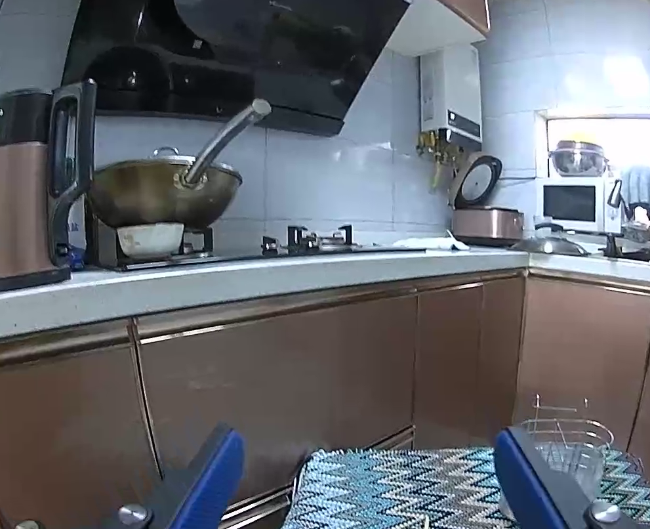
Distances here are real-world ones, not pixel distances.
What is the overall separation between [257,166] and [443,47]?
96.1cm

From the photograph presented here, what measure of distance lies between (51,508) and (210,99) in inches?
39.07

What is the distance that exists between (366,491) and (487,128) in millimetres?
1821

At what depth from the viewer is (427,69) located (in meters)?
1.61

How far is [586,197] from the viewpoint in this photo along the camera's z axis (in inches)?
57.40

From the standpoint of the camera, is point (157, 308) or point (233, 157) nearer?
point (157, 308)

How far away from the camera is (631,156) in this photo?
1.37m

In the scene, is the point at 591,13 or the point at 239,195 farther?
the point at 591,13

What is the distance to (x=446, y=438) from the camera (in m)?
0.96

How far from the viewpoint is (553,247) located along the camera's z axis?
1200 mm

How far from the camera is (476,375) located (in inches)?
40.41

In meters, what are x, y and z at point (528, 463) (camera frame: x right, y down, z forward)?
(0.055, 0.053, 0.090)

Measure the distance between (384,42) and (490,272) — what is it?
0.78m

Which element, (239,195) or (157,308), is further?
(239,195)

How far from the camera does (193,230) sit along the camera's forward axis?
793 mm

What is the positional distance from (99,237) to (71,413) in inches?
19.03

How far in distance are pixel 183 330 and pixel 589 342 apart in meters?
1.14

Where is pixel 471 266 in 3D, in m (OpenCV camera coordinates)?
(0.360, -0.002, 0.951)

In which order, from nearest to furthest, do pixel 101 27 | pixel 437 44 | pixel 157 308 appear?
pixel 157 308, pixel 101 27, pixel 437 44

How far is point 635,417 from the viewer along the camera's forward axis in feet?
2.94

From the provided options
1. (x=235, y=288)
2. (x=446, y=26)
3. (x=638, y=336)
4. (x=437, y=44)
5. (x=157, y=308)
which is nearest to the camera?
(x=157, y=308)

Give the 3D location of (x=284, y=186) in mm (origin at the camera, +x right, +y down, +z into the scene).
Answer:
(-131, -249, 1270)

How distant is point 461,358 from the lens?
3.171ft
